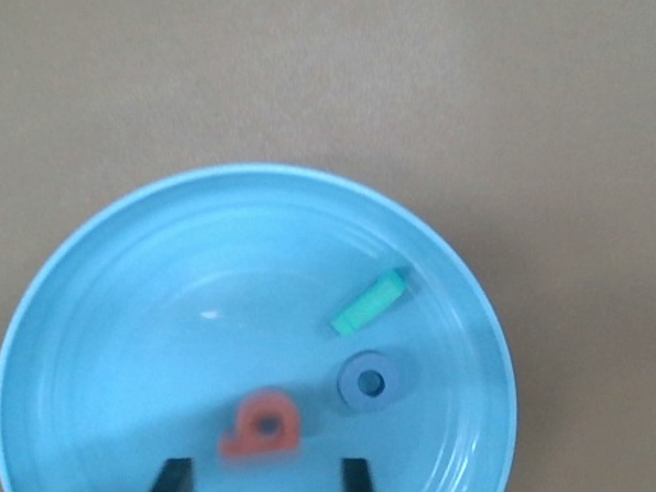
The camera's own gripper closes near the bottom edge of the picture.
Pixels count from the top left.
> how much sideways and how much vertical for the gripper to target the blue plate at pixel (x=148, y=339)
Left: 0.051 m / up: 0.028 m.
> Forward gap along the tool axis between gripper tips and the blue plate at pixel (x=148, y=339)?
0.072 m.
